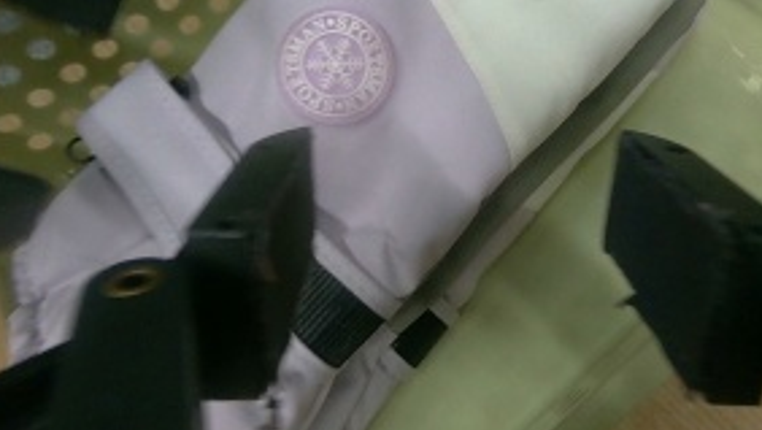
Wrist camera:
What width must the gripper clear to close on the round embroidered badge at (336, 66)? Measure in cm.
about 2.8cm
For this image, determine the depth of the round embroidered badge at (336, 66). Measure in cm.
about 13.8cm
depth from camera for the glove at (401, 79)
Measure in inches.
about 5.4in
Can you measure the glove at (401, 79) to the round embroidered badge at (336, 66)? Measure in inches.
about 0.6in
